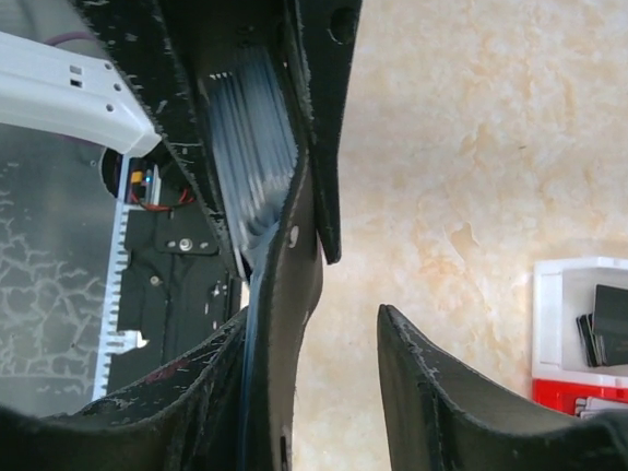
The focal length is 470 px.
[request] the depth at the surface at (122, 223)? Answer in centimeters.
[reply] 52.4
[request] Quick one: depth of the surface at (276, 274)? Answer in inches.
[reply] 4.5
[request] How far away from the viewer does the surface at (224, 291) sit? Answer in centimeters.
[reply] 51.0
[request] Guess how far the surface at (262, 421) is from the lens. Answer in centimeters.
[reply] 10.1
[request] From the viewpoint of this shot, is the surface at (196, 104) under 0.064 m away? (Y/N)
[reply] N
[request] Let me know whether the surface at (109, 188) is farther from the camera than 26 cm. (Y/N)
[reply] Y
